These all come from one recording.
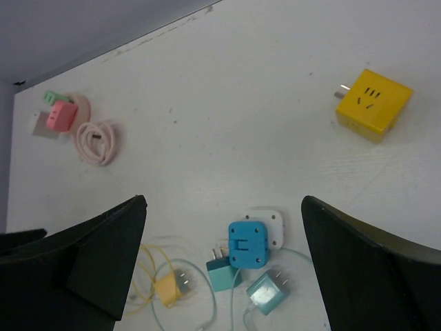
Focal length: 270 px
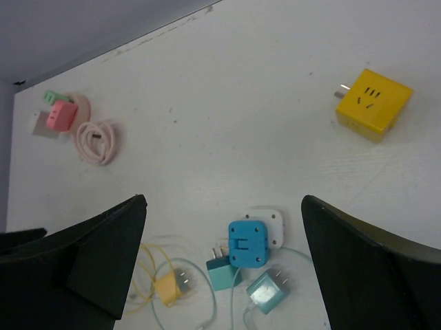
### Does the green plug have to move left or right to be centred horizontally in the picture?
right

